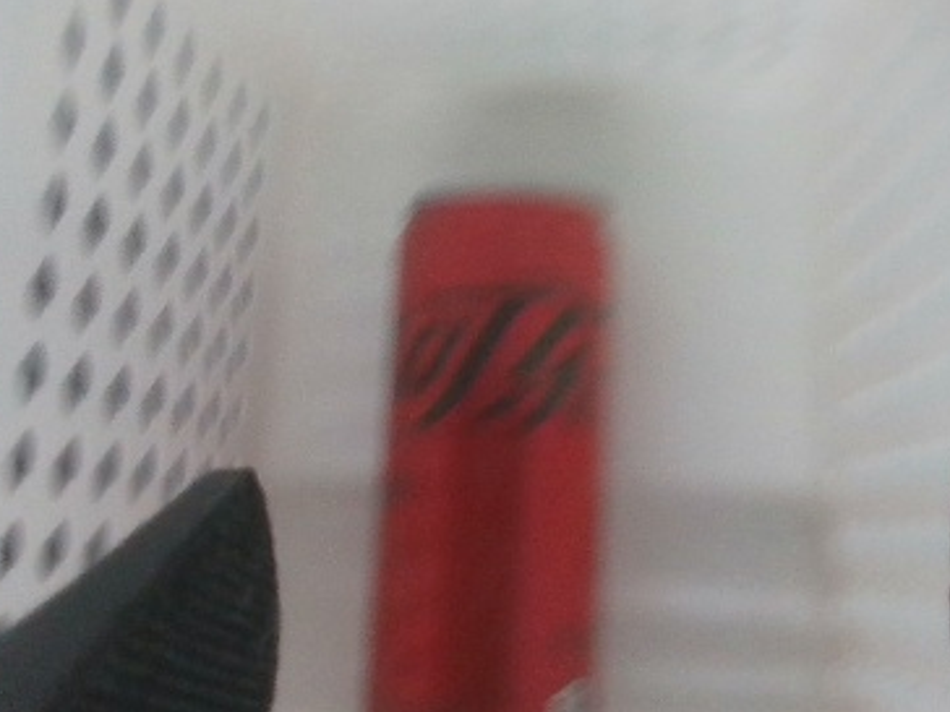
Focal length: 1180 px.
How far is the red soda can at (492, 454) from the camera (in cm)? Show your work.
Real size ≈ 4.6 cm
Endpoints: (390, 451), (598, 458)
Size in the image = sqrt((598 - 390)^2 + (458 - 451)^2) = 208 px
Depth = focal length * real size / size in the image = 1180 * 4.6 / 208 = 26.1 cm
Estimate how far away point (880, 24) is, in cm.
27.7
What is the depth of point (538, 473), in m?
0.258
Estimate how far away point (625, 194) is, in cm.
32.0
